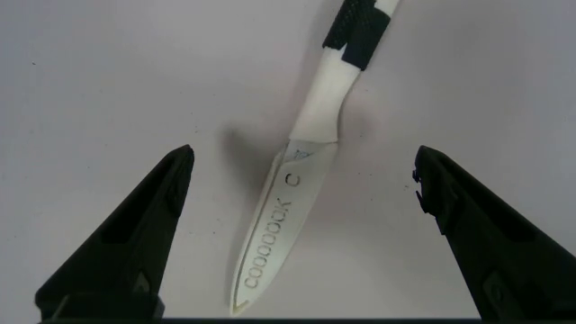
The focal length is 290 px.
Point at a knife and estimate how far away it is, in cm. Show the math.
Pixel: (302, 160)
Opposite edges: (285, 145), (330, 164)
Apparent span = √((330 - 285)² + (164 - 145)²) = 49 px
Physical span ≈ 2.3 cm
Depth = focal length · physical span / apparent span = 290 · 2.3 / 49 = 13.6 cm
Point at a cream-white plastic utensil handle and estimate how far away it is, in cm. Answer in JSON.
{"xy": [363, 18], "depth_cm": 12.3}
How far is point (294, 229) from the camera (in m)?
0.146
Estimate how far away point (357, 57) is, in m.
0.128
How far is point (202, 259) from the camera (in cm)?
15.0
